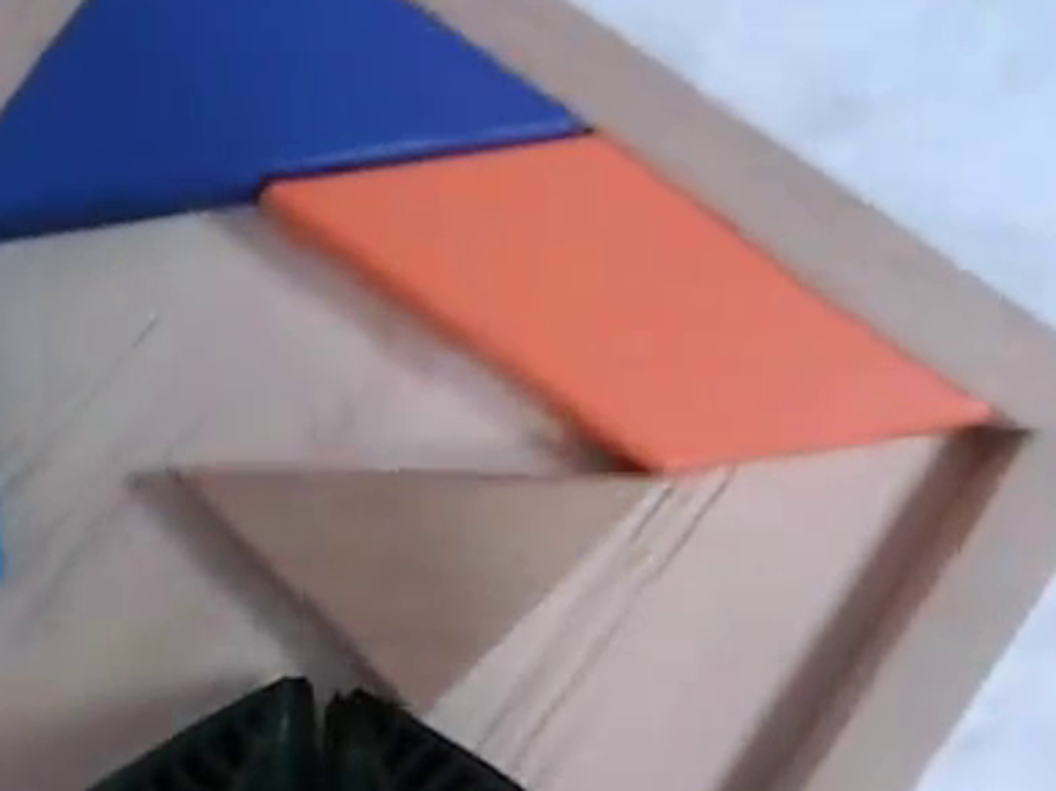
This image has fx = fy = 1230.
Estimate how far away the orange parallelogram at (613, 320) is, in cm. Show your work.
Physical size ≈ 2.4 cm
Endpoints: (553, 407), (694, 205)
Apparent size = sqrt((694 - 553)^2 + (407 - 205)^2) = 246 px
Depth = focal length * physical size / apparent size = 1230 * 2.4 / 246 = 12.0 cm
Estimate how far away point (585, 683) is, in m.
0.12
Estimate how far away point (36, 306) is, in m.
0.12
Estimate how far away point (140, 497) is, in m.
0.12
